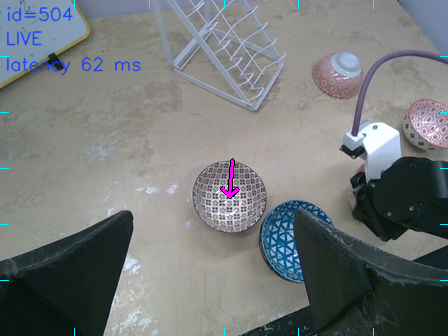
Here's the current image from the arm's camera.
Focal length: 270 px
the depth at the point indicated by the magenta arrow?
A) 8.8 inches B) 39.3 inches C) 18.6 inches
C)
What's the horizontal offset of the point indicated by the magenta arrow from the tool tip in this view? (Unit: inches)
right 0.5 inches
